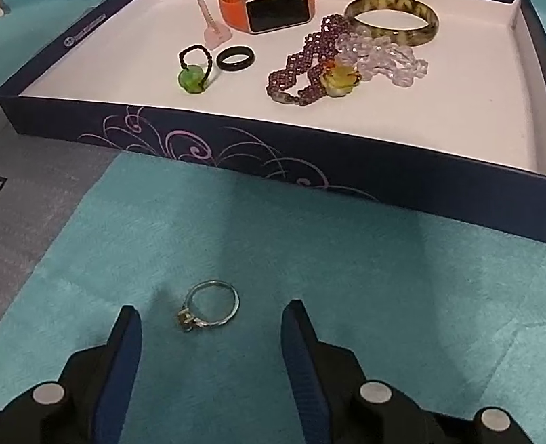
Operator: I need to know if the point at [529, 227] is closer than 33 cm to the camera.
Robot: yes
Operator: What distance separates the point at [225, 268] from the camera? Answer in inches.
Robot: 5.8 in
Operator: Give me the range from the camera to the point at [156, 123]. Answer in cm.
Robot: 16.7 cm
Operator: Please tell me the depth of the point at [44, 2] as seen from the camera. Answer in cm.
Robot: 42.6 cm
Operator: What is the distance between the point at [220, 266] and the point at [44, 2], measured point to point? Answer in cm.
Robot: 49.4 cm
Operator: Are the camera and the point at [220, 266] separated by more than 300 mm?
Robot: no
